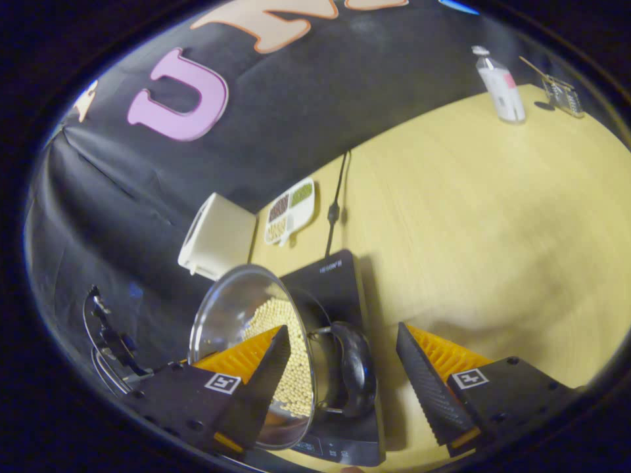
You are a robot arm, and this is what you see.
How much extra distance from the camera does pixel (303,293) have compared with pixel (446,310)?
About 2.9 inches.
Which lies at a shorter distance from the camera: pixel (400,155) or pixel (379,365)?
Pixel (379,365).
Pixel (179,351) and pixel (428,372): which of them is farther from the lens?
Pixel (179,351).
